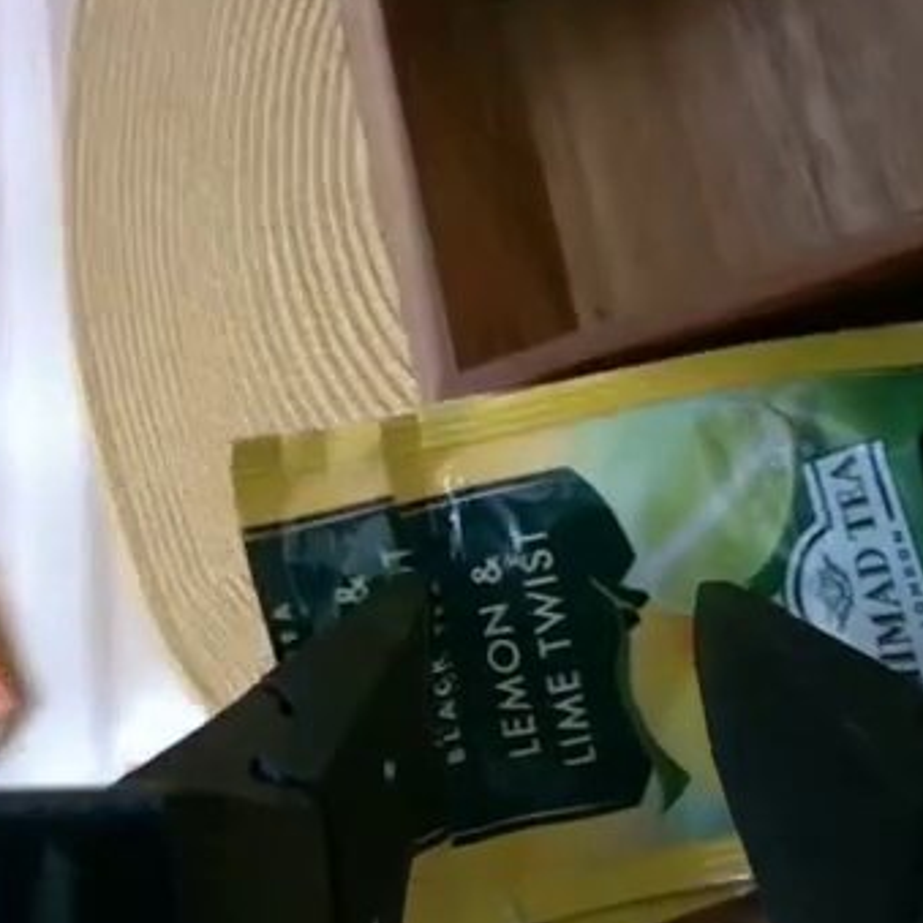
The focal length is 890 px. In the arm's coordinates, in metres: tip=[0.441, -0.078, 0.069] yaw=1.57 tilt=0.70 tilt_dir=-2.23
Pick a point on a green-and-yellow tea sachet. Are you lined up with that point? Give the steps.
Green-and-yellow tea sachet: pixel (717, 494)
Going straight down, the gripper lands at: (576, 616)
Gap right in the image ≈ 0.016 m
Gap up in the image ≈ 0.015 m
Image right, in the arm's axes = (cos(yaw), sin(yaw)) = (cos(1.57), sin(1.57)) = (0.001, 1.000)
Image up, in the arm's axes = (-sin(yaw), cos(yaw)) = (-1.000, 0.001)
Move = gap right × image right + gap up × image up = 0.016 × (0.001, 1.000) + 0.015 × (-1.000, 0.001) = (-0.015, 0.016) m
Goal = tip + move = (0.441, -0.078) + (-0.015, 0.016) = (0.426, -0.062) m
Distance to move = √((-0.015)² + 0.016²) = 0.022 m
Lined up (within 0.02 m)? 0.022 ≥ 0.02, so no
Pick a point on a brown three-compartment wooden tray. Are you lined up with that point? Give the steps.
Brown three-compartment wooden tray: pixel (709, 129)
Going straight down, the gripper lands at: (576, 616)
Gap right in the image ≈ 0.001 m
Gap up in the image ≈ 0.079 m
Image right, in the arm's axes = (cos(yaw), sin(yaw)) = (cos(1.57), sin(1.57)) = (0.001, 1.000)
Image up, in the arm's axes = (-sin(yaw), cos(yaw)) = (-1.000, 0.001)
Move = gap right × image right + gap up × image up = 0.001 × (0.001, 1.000) + 0.079 × (-1.000, 0.001) = (-0.079, 0.001) m
Goal = tip + move = (0.441, -0.078) + (-0.079, 0.001) = (0.362, -0.077) m
Distance to move = √((-0.079)² + 0.001²) = 0.079 m
Lined up (within 0.02 m)? 0.079 ≥ 0.02, so no
